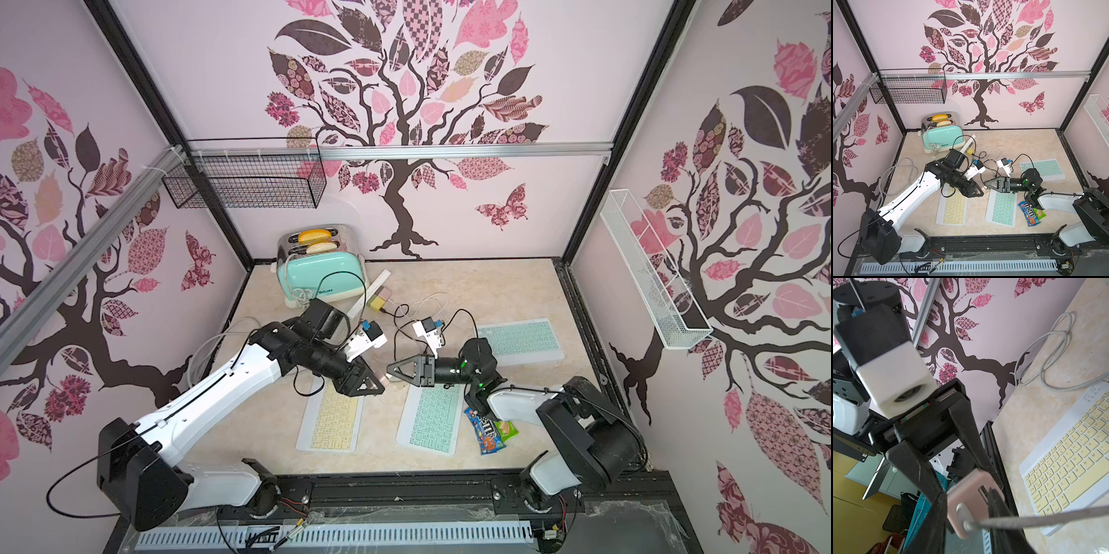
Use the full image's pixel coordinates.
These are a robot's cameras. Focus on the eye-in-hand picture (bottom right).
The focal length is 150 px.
Seen from the camera, the yellow keyboard near (1097, 449) lies at a depth of 25.3 cm.
Seen from the camera, the surface at (1053, 413) lies at a depth of 37.7 cm.
Seen from the camera, the plug near (963, 513) lies at a depth of 10.5 cm.
Seen from the camera, the surface at (877, 341) lies at a depth of 7.1 cm.
Seen from the camera, the surface at (939, 439) lies at a depth of 17.7 cm.
Seen from the camera, the surface at (1095, 460) lies at a depth of 24.8 cm.
Of the surface at (1041, 298) and the surface at (893, 338), the more distant from the viewpoint is the surface at (1041, 298).
The distance between the camera and the surface at (907, 392) comes out to 8.7 cm.
